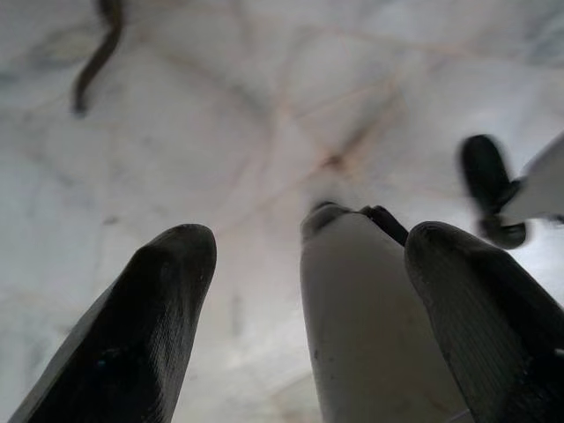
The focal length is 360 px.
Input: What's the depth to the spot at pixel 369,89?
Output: Estimated at 60.9 centimeters.
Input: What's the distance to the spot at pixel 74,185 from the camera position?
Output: 79.5 centimeters.
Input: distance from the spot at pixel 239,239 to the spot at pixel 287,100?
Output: It comes to 26.7 centimeters.
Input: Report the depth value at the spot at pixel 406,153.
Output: That's 61.3 centimeters.
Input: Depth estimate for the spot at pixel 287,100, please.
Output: About 63.0 centimeters.
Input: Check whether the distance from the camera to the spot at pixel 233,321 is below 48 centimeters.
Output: no
